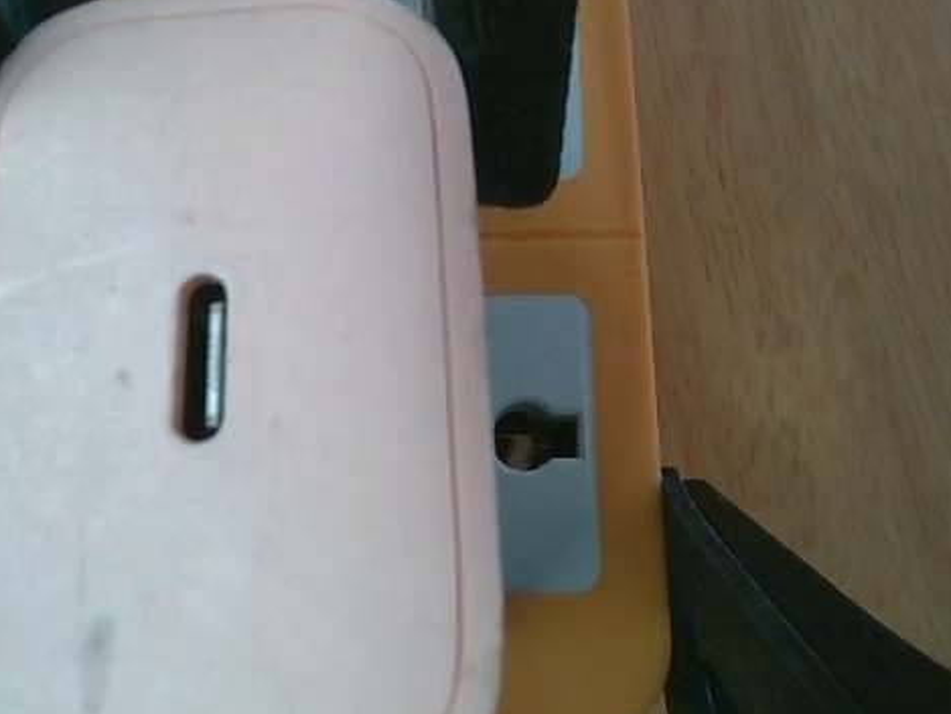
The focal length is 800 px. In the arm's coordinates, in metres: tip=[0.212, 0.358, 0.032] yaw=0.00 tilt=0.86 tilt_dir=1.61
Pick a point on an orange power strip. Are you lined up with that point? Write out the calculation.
Orange power strip: pixel (589, 656)
Spot straight below the gripper: (445, 526)
Gap right in the image ≈ 0.015 m
Gap up in the image ≈ -0.012 m
Image right, in the arm's axes = (cos(yaw), sin(yaw)) = (cos(0.00), sin(0.00)) = (1.000, 0.000)
Image up, in the arm's axes = (-sin(yaw), cos(yaw)) = (0.000, 1.000)
Move = gap right · image right + gap up · image up = 0.015 · (1.000, 0.000) + (-0.012) · (0.000, 1.000) = (0.015, -0.012) m
Goal = tip + move = (0.212, 0.358) + (0.015, -0.012) = (0.227, 0.346) m
Distance to move = √(0.015² + (-0.012)²) = 0.019 m
Lined up (within 0.02 m)? 0.019 < 0.02, so yes
